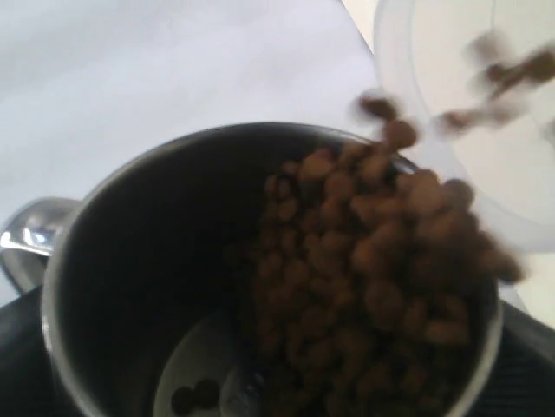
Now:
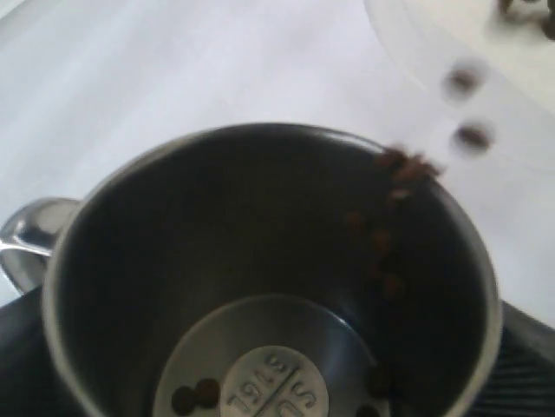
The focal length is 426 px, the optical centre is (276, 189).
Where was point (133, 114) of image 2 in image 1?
[87, 66]
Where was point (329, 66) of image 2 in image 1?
[299, 102]
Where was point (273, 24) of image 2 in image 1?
[261, 42]
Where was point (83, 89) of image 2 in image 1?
[43, 21]
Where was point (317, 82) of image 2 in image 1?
[283, 111]
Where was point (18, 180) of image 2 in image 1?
out of view
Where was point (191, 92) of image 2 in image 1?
[156, 70]
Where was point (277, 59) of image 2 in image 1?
[252, 75]
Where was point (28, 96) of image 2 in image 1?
out of view
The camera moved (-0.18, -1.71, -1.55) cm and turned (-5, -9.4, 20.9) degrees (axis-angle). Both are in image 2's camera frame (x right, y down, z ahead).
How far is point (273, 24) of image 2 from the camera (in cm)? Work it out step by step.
Same point in image 1: (261, 42)
Lens distortion: small
Without the rotation = (261, 42) rotated by (5, 9.4, -20.9) degrees = (270, 3)
Shift in y = 3 - 24 = -21 px
Pixels from centre = 3 - 189 = -186 px
Depth = (focal length × move down - pixels from centre × move ahead) / shift = (426 × (-1.71) - (-186) × (-1.55)) / (-21) = (-728.46 - 288.3) / (-21) = -1016.76 / (-21) = 48.4 cm
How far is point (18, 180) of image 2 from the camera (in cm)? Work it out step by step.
Same point in image 1: out of view, so can't triangulate
Depth ≈ 46.7 cm
